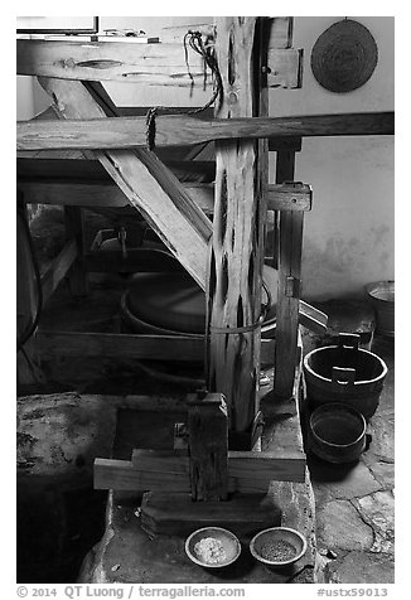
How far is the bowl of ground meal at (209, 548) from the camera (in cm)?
323.4
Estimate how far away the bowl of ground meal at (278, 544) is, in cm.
326.8
